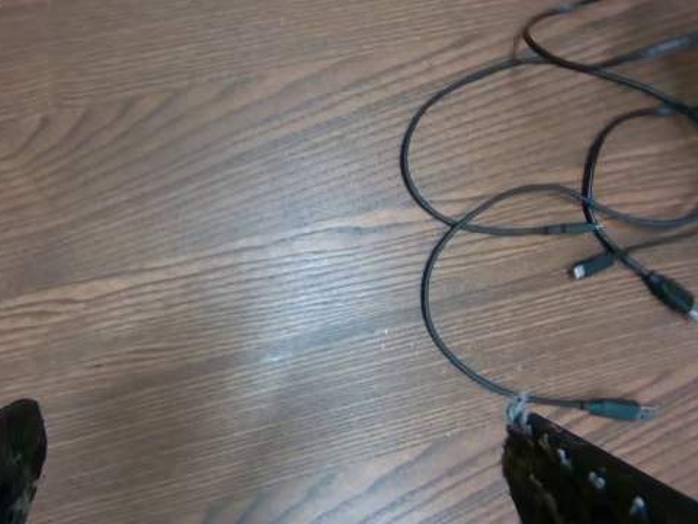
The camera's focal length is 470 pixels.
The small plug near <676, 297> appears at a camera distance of 0.343 metres.
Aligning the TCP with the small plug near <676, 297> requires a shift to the right.
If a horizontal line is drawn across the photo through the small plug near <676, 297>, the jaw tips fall below it.
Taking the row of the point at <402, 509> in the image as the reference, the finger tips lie above it.
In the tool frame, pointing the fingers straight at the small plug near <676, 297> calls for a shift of 0.289 metres to the right and 0.101 metres down.
